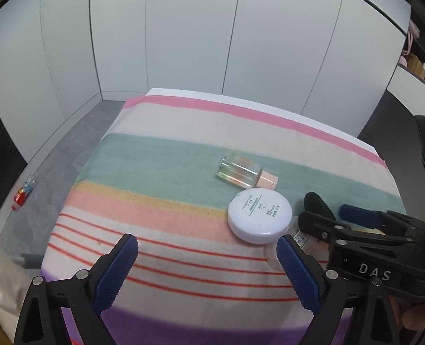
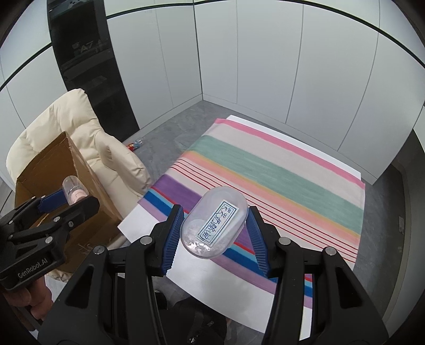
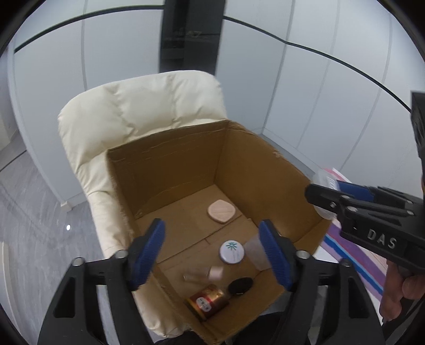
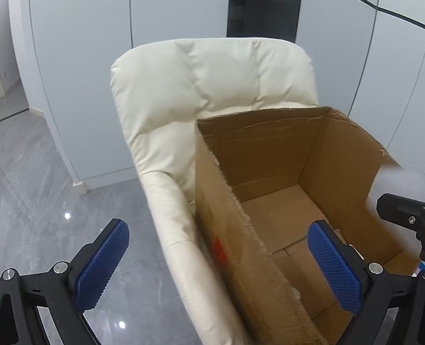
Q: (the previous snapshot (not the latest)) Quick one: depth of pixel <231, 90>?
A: 41.2 inches.
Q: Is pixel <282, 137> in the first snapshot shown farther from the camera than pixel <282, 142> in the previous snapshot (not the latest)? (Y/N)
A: N.
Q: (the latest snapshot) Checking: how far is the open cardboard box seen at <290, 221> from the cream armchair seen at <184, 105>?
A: 12.6 inches.
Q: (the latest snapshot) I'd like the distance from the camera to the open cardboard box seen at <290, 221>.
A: 16.7 inches.
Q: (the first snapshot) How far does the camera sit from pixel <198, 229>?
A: 5.9 inches.
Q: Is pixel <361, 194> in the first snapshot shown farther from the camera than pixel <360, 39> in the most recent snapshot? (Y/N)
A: N.
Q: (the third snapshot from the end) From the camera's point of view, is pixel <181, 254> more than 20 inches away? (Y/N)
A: N.
